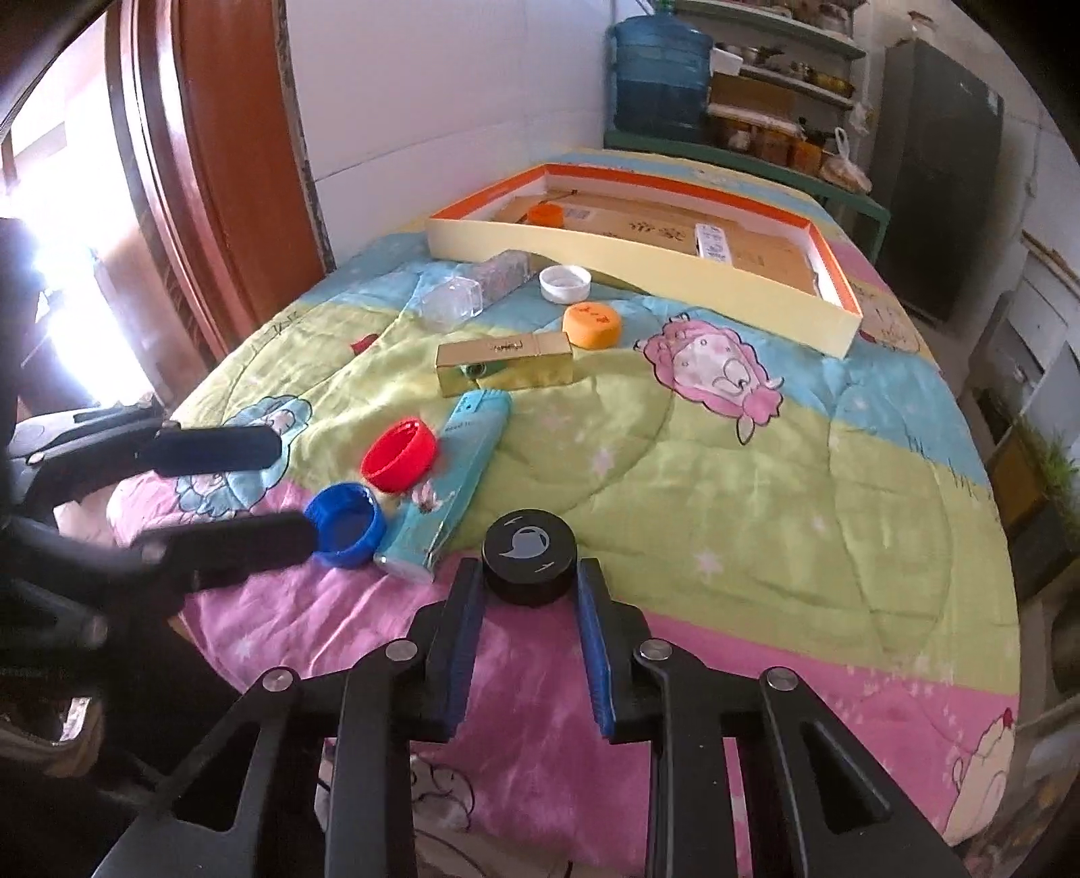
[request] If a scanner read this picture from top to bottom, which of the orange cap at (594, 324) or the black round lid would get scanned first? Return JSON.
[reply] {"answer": "the orange cap"}
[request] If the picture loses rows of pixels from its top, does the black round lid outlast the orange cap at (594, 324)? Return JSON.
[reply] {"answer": "yes"}
